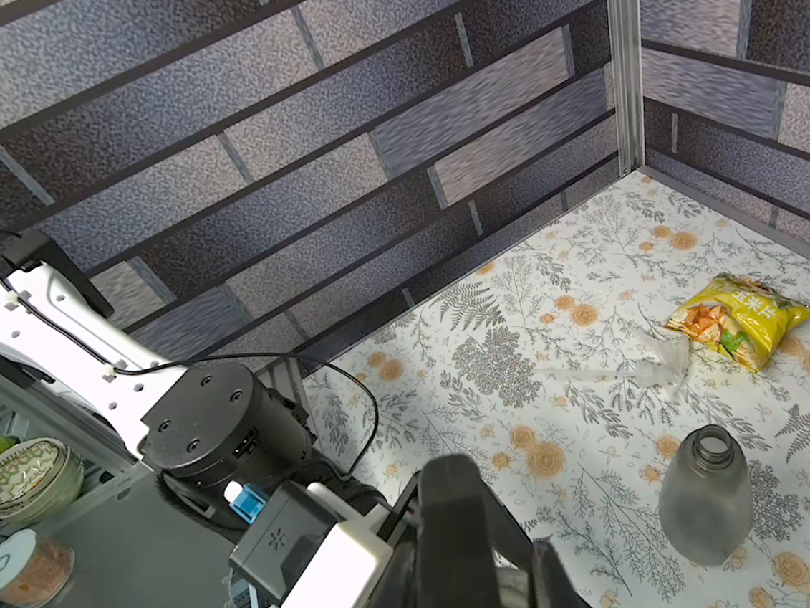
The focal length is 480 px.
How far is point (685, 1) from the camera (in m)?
0.697
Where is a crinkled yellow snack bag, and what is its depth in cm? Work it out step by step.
Location: (738, 318)
Opposite edges: (722, 352), (759, 281)
Size in the image = sqrt((759 - 722)^2 + (352 - 281)^2) = 80 px
True size: about 10.5 cm
Distance = focal length * true size / size in the image = 480 * 10.5 / 80 = 63.0 cm
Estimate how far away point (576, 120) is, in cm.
86.8
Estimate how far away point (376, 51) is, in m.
0.650
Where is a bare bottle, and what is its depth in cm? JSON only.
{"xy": [704, 495], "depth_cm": 39.9}
